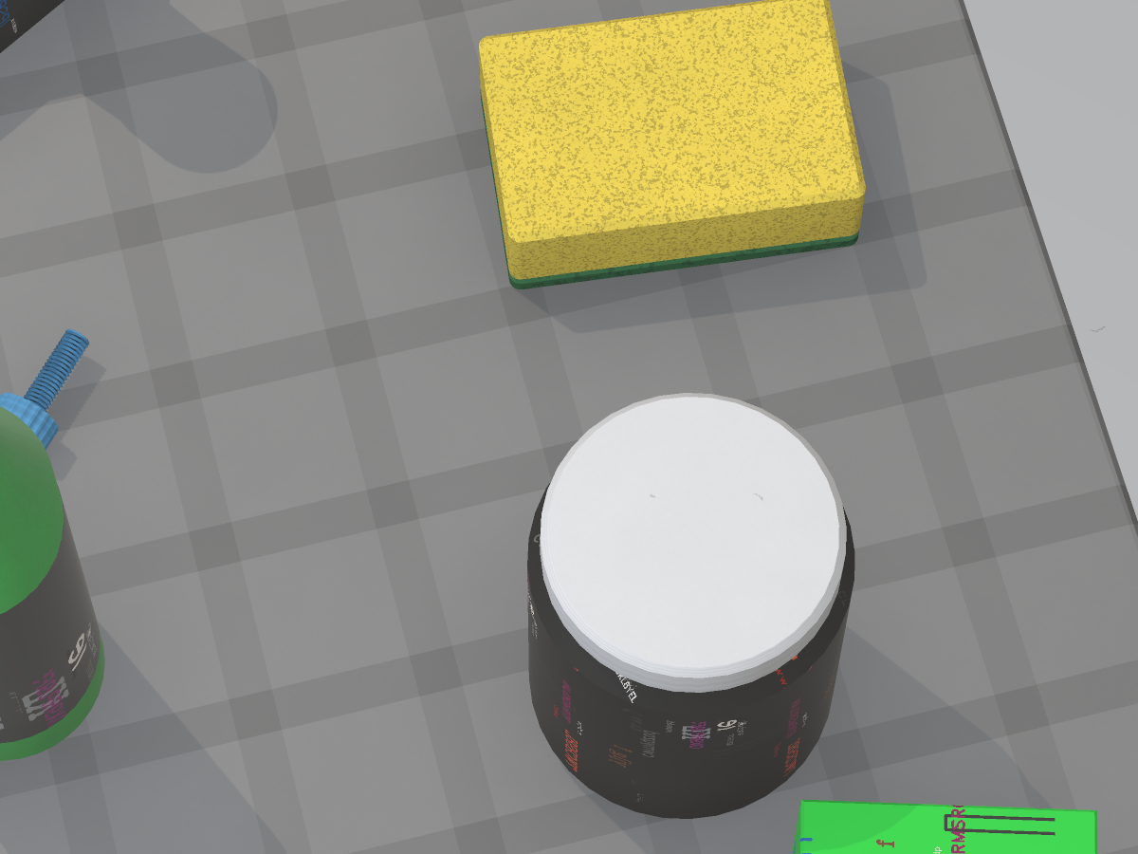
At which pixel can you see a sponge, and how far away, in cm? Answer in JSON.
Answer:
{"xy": [670, 141], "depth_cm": 119.3}

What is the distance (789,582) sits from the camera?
3.466 feet

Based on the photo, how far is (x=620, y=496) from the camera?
3.495 feet

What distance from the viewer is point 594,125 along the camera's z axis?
1195 millimetres

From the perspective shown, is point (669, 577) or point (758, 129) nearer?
point (669, 577)

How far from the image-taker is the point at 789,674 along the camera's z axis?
106.6 centimetres

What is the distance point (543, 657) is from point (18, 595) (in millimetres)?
139

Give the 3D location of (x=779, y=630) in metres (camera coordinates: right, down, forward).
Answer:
(0.053, 0.051, 1.051)

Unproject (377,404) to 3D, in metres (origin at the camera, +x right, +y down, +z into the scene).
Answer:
(-0.055, -0.006, 1.199)

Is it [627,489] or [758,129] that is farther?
[758,129]

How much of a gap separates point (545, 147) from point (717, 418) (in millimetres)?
149

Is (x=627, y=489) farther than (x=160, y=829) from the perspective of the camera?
No

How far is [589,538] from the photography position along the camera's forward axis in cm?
106.1

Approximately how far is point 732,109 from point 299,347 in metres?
0.14

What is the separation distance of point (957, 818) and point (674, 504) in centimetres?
11.3

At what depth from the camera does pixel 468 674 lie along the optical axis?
116.7 cm

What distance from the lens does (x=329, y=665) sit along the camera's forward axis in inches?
45.97

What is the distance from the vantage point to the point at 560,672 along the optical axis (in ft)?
3.56
